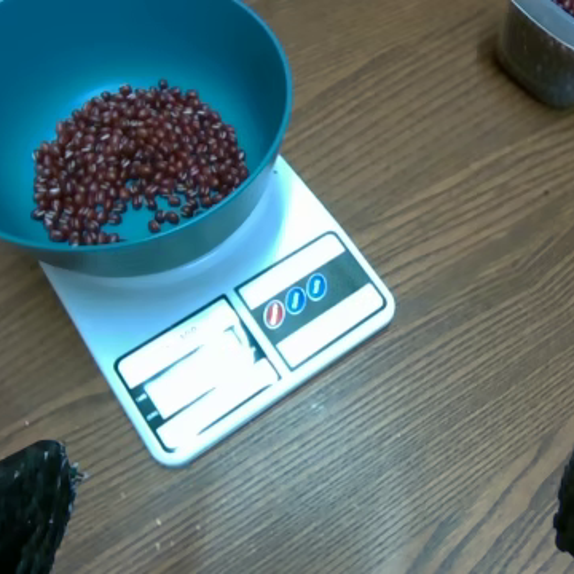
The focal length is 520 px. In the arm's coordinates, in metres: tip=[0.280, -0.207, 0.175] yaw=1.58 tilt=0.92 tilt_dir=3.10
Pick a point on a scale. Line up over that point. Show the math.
Scale: pixel (212, 334)
Spot straight below the gripper: (300, 519)
Error right in the picture ≈ -0.049 m
Error up in the picture ≈ 0.088 m
Picture right, in the arm's axes = (cos(yaw), sin(yaw)) = (cos(1.58), sin(1.58)) = (-0.009, 1.000)
Picture up, in the arm's axes = (-sin(yaw), cos(yaw)) = (-1.000, -0.009)
Move = error right · picture right + error up · picture up = -0.049 · (-0.009, 1.000) + 0.088 · (-1.000, -0.009) = (-0.088, -0.050) m
Goal = tip + move = (0.280, -0.207) + (-0.088, -0.050) = (0.192, -0.257) m
Length of the move = √((-0.088)² + (-0.050)²) = 0.101 m
Lined up already (within 0.02 m)? 0.101 ≥ 0.02, so no
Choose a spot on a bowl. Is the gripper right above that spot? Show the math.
Bowl: pixel (42, 53)
Spot straight below the gripper: (300, 519)
Error right in the picture ≈ -0.148 m
Error up in the picture ≈ 0.225 m
Picture right, in the arm's axes = (cos(yaw), sin(yaw)) = (cos(1.58), sin(1.58)) = (-0.009, 1.000)
Picture up, in the arm's axes = (-sin(yaw), cos(yaw)) = (-1.000, -0.009)
Move = error right · picture right + error up · picture up = -0.148 · (-0.009, 1.000) + 0.225 · (-1.000, -0.009) = (-0.224, -0.150) m
Goal = tip + move = (0.280, -0.207) + (-0.224, -0.150) = (0.056, -0.357) m
Length of the move = √((-0.224)² + (-0.150)²) = 0.270 m
Lined up (within 0.02 m)? 0.270 ≥ 0.02, so no
